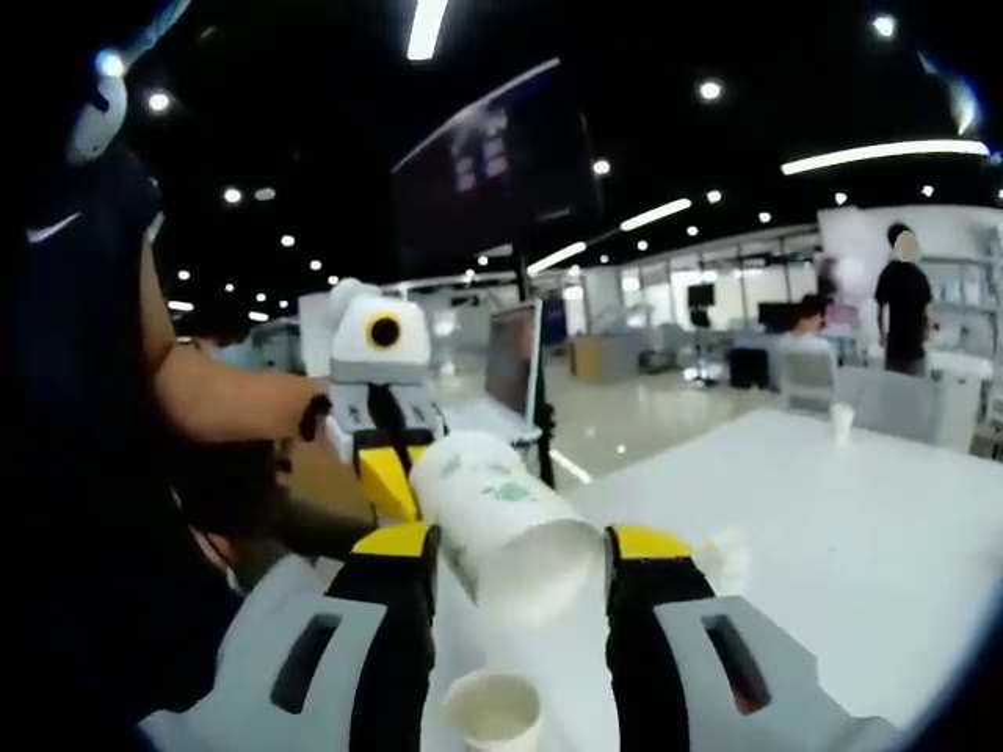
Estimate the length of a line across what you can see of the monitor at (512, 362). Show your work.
Real size ~ 21.7 cm
Edges: (509, 409), (517, 306)
Size in pixels = sqrt((517 - 509)**2 + (409 - 306)**2) = 103 px
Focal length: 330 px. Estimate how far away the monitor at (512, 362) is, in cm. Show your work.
Depth = focal length * real size / size in pixels = 330 * 21.7 / 103 = 69.5 cm
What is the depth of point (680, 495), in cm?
56.7
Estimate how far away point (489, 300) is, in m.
6.064
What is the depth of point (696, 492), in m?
0.564
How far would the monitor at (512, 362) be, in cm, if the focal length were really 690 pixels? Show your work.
Depth = focal length * real size / size in pixels = 690 * 21.7 / 103 = 145.4 cm
